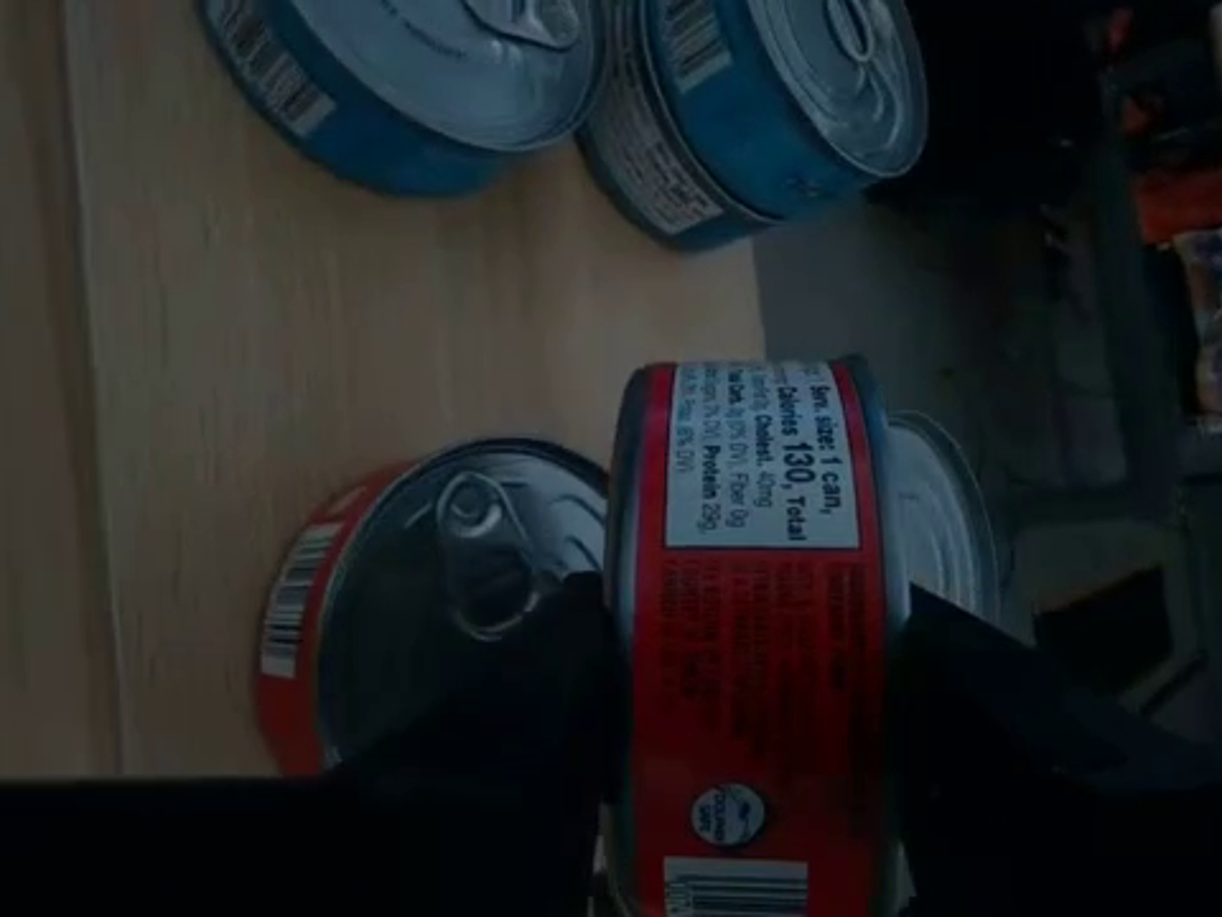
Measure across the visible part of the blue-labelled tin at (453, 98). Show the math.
Real size ≈ 7.6 cm
Opposite edges: (250, 98), (594, 98)
Size in the image = 594 − 250 = 344 px
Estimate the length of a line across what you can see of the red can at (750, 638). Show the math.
Real size ≈ 2.7 cm
Opposite edges: (625, 638), (889, 638)
Size in the image = 889 − 625 = 264 px
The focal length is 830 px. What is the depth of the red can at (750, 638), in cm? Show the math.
Depth = focal length × real size ÷ size in the image = 830 × 2.7 ÷ 264 = 8.5 cm
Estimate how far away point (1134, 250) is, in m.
2.44
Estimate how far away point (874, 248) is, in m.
2.18
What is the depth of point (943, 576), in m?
0.23
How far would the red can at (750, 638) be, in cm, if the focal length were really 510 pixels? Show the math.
Depth = focal length × real size ÷ size in the image = 510 × 2.7 ÷ 264 = 5.2 cm
